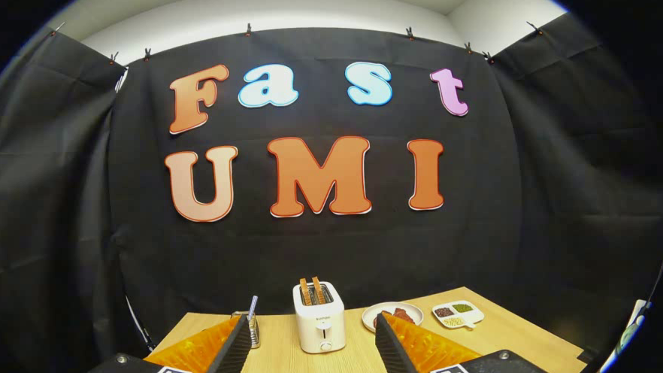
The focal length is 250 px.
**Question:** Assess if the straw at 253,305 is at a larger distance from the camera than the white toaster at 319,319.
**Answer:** yes

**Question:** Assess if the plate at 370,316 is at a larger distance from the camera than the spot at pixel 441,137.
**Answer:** no

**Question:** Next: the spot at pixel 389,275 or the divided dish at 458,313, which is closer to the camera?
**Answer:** the divided dish at 458,313

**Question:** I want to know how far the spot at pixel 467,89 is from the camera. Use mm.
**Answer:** approx. 963 mm

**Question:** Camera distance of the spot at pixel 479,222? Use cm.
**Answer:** approx. 89.0 cm

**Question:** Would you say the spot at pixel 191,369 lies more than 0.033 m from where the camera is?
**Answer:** yes

